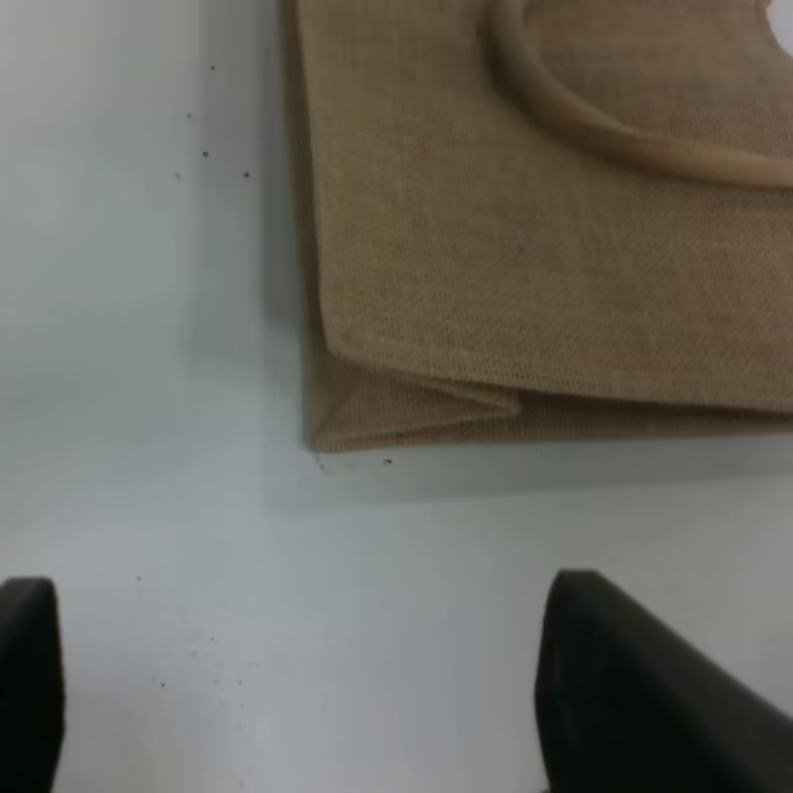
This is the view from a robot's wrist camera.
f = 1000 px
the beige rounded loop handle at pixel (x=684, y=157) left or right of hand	right
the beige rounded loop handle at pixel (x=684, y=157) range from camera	37.4cm
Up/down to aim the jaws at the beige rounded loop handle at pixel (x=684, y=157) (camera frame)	up
